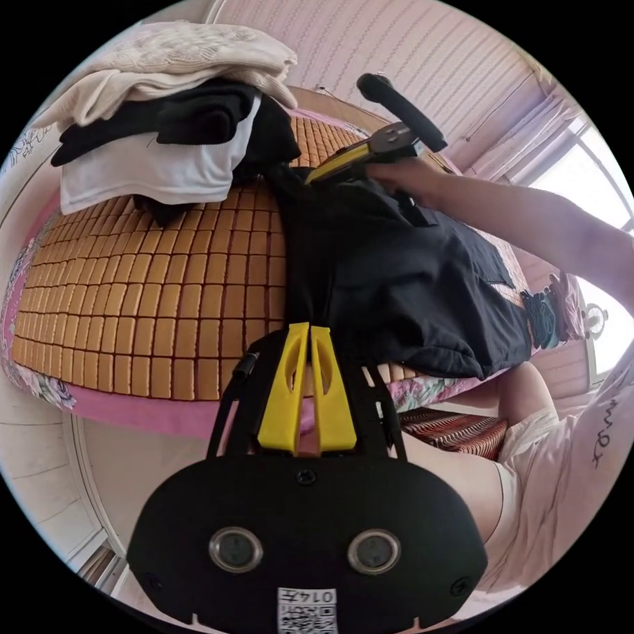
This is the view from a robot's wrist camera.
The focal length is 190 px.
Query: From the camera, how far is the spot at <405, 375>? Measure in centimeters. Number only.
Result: 24.9
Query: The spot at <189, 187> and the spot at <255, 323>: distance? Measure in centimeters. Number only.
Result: 16.6
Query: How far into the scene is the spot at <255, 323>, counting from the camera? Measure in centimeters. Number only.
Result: 19.4
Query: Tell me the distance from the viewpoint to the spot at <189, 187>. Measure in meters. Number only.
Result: 0.151
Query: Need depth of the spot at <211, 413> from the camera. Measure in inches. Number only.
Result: 6.2
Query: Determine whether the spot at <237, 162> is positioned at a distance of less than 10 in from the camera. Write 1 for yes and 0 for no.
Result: 1
